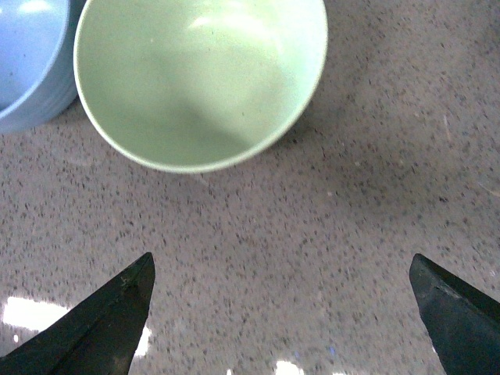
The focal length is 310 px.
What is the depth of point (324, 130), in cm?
20.3
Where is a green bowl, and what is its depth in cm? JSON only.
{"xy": [199, 78], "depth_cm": 21.7}
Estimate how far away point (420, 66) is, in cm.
19.7
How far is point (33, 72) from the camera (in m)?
0.239
